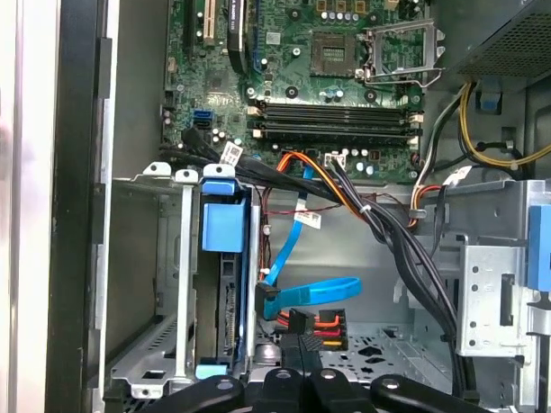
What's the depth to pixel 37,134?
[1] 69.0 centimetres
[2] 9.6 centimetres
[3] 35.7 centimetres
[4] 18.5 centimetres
[3]
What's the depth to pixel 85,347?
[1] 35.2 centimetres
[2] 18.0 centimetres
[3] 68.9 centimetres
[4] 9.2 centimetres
[2]
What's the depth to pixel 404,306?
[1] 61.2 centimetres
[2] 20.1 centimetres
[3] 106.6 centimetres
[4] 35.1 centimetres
[4]
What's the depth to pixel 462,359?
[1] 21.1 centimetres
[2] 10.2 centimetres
[1]
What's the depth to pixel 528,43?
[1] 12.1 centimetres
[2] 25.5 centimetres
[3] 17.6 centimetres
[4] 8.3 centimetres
[2]
